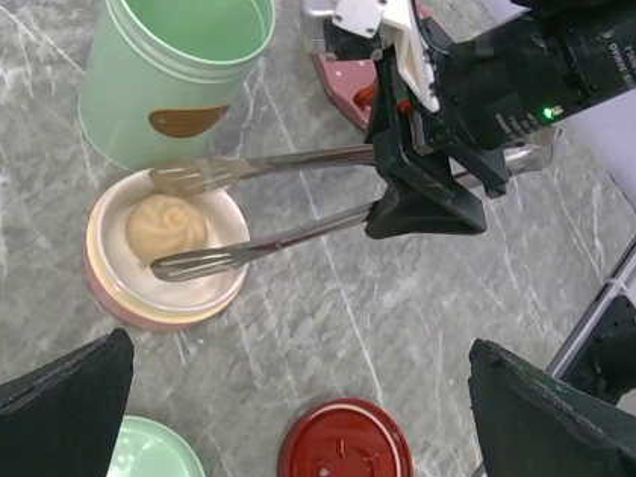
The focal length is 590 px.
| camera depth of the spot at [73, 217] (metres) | 0.447 |
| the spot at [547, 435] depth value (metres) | 0.097 |
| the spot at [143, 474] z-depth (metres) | 0.385 |
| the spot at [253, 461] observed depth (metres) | 0.444 |
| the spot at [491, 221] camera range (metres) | 0.658 |
